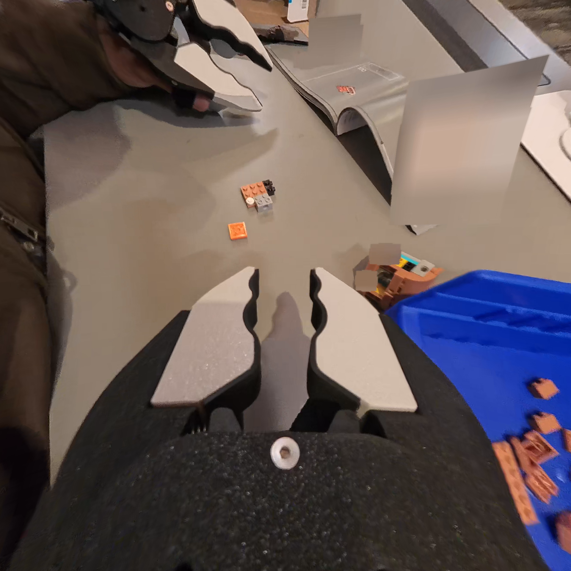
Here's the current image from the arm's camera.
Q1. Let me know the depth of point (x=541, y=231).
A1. 269 mm

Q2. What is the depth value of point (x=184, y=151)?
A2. 271 mm

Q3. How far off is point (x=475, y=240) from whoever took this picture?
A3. 259 mm

